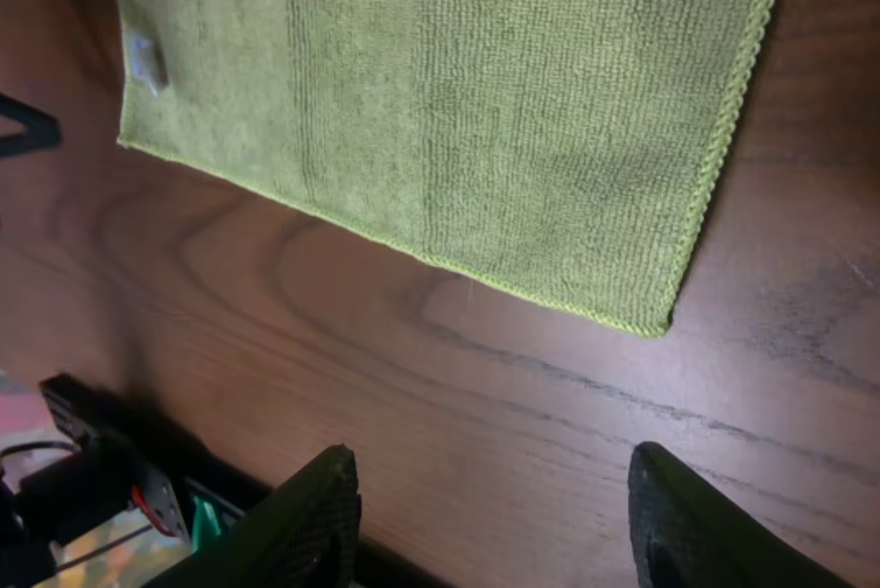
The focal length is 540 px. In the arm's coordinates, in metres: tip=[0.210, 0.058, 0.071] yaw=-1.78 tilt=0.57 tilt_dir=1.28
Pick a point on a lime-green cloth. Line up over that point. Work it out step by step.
Lime-green cloth: at (497, 127)
Spot straight below the gripper: (641, 316)
Gap right in the image ≈ -0.054 m
Gap up in the image ≈ 0.052 m
Image right, in the arm's axes = (cos(yaw), sin(yaw)) = (cos(-1.78), sin(-1.78)) = (-0.208, -0.978)
Image up, in the arm's axes = (-sin(yaw), cos(yaw)) = (0.978, -0.208)
Move = gap right × image right + gap up × image up = -0.054 × (-0.208, -0.978) + 0.052 × (0.978, -0.208) = (0.062, 0.042) m
Target = tip + move = (0.210, 0.058) + (0.062, 0.042) = (0.272, 0.100) m
Distance to move = √(0.062² + 0.042²) = 0.075 m
Lined up before the move (within 0.02 m)? 0.075 ≥ 0.02, so no
